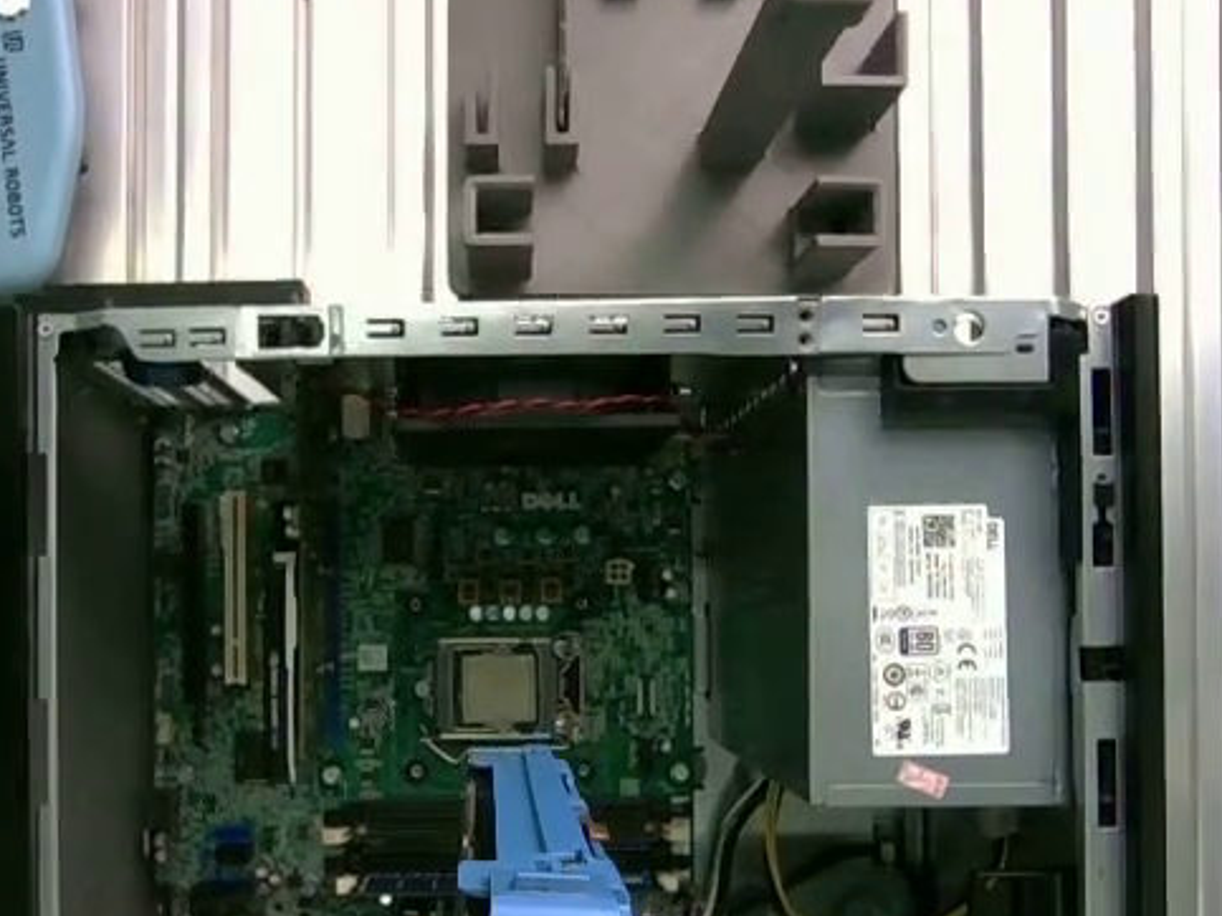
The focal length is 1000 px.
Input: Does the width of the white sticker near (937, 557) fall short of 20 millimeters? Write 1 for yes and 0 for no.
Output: 0
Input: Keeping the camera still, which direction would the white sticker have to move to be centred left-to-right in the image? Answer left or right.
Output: Left.
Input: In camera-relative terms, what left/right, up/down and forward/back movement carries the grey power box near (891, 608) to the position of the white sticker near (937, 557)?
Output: Right 14 millimeters; up 16 millimeters; back 0 millimeters.
